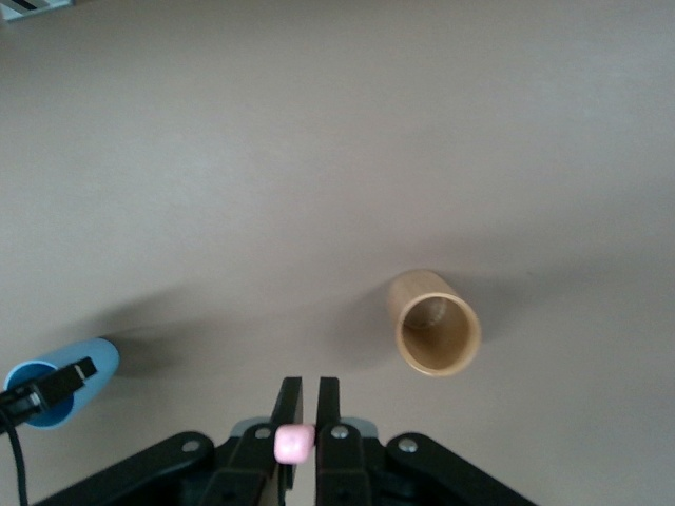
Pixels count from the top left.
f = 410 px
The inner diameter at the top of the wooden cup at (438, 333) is 2.9 inches.
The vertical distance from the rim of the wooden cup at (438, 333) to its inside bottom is 4.6 inches.
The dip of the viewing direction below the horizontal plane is 81°.
